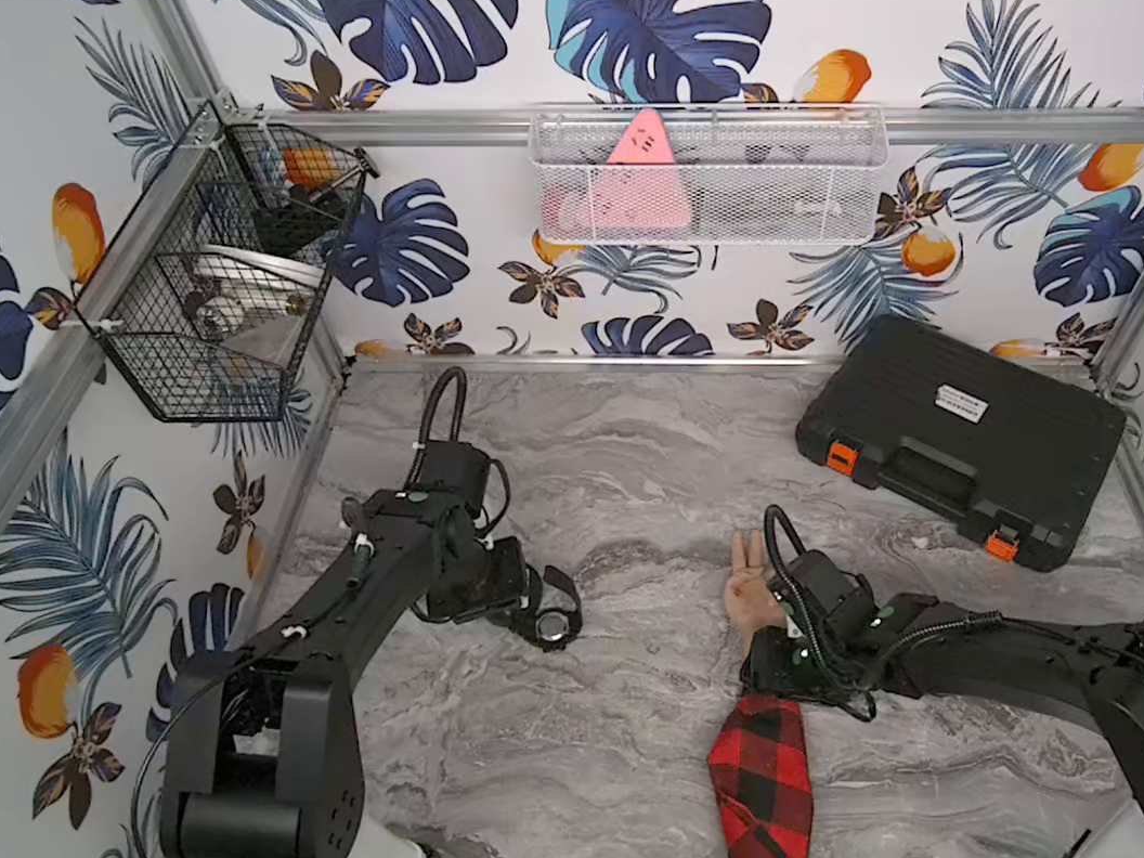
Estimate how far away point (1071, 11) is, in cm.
87.3
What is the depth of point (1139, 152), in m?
0.99
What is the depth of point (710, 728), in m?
0.89
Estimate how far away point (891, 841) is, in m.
0.82
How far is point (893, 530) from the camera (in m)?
1.05
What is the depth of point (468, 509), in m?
0.75
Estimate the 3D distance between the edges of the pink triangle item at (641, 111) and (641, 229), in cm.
13.3
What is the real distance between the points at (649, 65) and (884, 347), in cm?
51.8
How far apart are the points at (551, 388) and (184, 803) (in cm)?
82.6
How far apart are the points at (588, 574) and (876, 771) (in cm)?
40.3
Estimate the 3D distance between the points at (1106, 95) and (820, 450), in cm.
53.4
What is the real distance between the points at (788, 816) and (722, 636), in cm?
22.4
